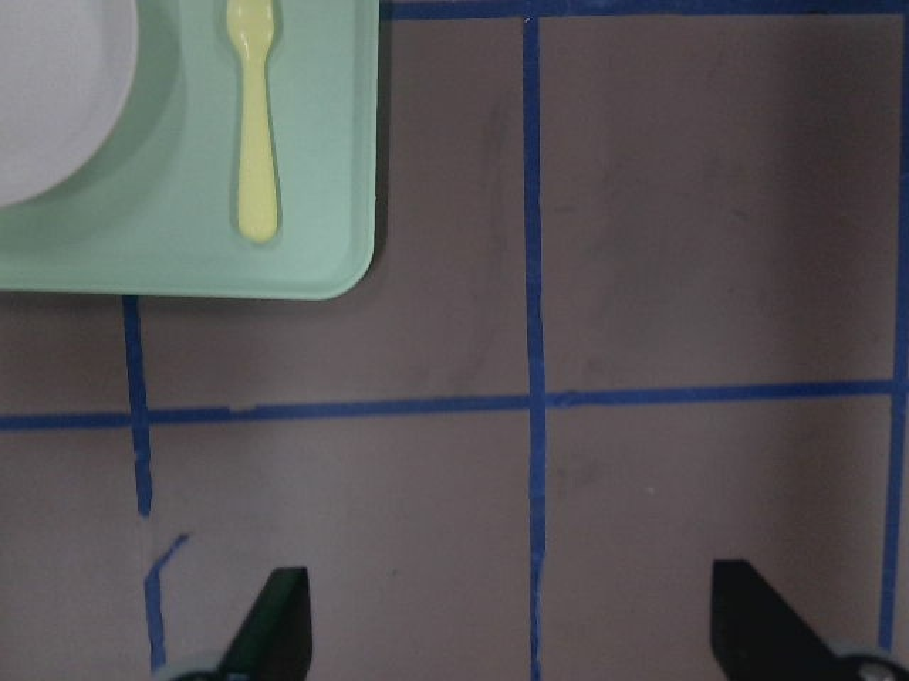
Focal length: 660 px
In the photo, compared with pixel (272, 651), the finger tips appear higher.
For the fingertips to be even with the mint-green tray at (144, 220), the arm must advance 0.227 m.
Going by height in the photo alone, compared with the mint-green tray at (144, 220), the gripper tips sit lower.
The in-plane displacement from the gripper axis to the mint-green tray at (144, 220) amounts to 0.193 m left and 0.104 m up.
